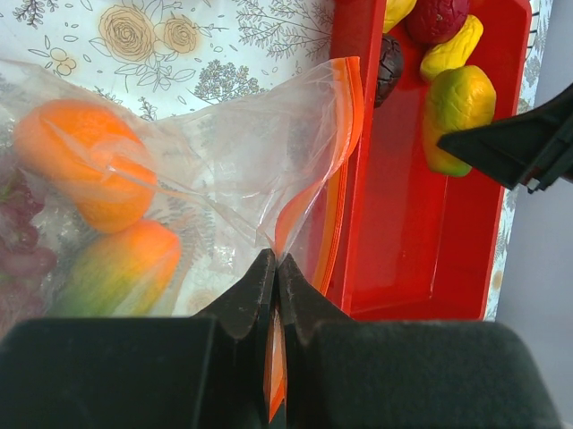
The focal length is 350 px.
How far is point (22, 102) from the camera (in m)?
0.228
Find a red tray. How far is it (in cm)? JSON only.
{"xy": [414, 258], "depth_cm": 50.2}
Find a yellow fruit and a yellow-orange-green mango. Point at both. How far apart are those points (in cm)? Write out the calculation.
Yellow fruit: at (448, 55), depth ≈ 41.8 cm
Yellow-orange-green mango: at (460, 97), depth ≈ 32.1 cm
Difference in the image plane ≈ 9.2 cm
Depth difference = 41.8 − 32.1 = 9.7 cm
Distance = √(difference in the image plane² + depth difference²) = √(9.2² + 9.7²) = 13.4 cm
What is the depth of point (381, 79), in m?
0.337
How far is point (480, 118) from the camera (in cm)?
32.3
